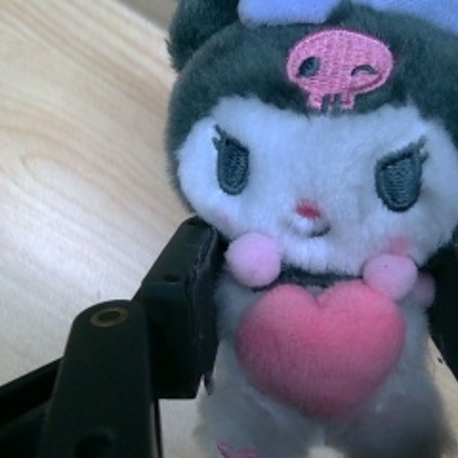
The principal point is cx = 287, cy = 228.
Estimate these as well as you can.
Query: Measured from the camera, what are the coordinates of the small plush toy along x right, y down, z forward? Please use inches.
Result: (0.3, -0.7, 2.6)
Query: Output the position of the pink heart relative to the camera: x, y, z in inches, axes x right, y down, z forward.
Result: (0.2, 0.8, 2.8)
